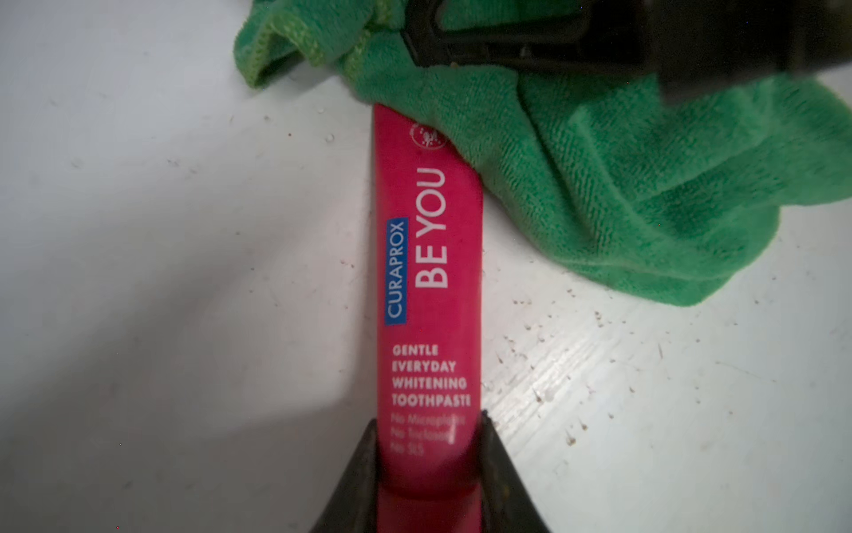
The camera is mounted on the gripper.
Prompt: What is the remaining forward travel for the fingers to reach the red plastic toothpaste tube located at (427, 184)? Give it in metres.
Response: Counting only the direction the gripper points, the red plastic toothpaste tube is ahead of the jaw tips by 0.035 m.

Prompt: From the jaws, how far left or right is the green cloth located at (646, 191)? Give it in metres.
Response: The left/right displacement of the green cloth relative to the tool tip is 0.062 m right.

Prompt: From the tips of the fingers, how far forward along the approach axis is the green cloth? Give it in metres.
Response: Along the tool axis, the green cloth sits beyond the tool tip by 0.021 m.

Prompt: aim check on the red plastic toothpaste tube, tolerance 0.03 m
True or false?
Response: False.

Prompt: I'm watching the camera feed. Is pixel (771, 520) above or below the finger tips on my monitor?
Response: Pixel (771, 520) appears below the finger tips in the image.

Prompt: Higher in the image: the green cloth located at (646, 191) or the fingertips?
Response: In the image, the green cloth located at (646, 191) appears higher than the fingertips.

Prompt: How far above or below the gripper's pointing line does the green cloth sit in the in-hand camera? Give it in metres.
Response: In the wrist camera image, the vertical offset of the green cloth from the gripper's pointing line is 0.067 m up.

